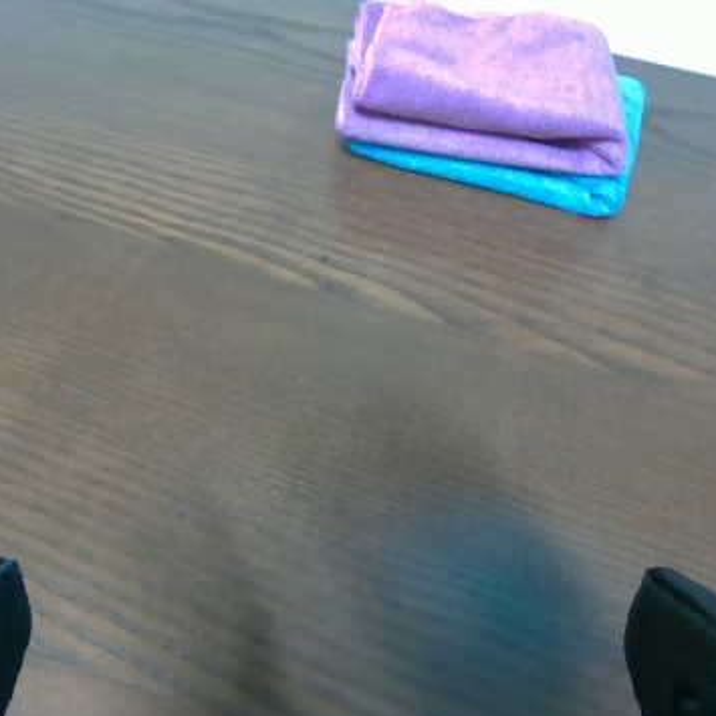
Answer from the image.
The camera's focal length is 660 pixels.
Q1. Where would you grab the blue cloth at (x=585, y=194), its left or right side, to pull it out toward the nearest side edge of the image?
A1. Right

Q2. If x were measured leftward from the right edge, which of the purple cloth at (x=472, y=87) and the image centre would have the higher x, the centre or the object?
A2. The centre

